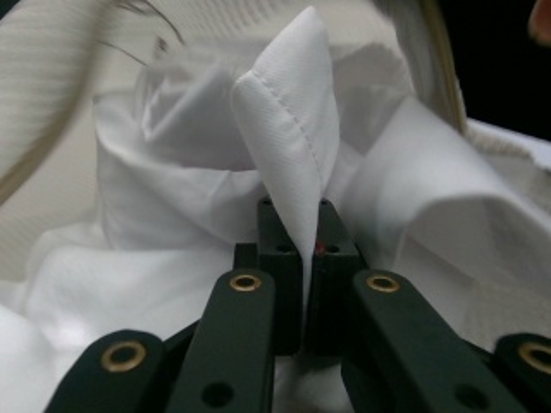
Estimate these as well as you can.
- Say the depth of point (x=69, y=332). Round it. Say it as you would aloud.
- Five inches.
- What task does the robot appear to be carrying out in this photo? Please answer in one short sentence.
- The gripper appears to be picking up or handling a piece of white fabric.
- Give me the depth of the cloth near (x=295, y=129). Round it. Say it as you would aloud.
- Three inches.
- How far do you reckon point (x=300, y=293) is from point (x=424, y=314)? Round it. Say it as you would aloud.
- One inch.
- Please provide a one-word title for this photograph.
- Grasping
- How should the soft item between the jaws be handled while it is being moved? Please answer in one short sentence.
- It should be held firmly and lifted slowly so that it does not slip or snag.
